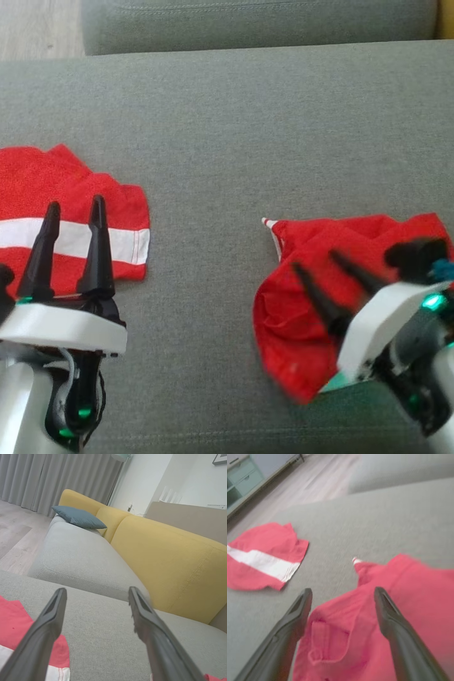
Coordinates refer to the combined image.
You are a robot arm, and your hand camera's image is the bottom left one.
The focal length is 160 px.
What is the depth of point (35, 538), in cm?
187.7
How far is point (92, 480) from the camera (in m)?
3.302
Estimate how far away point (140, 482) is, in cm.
218.3
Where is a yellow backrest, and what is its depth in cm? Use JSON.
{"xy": [174, 561], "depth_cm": 75.3}
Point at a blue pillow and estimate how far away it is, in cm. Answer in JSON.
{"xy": [78, 517], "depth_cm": 162.1}
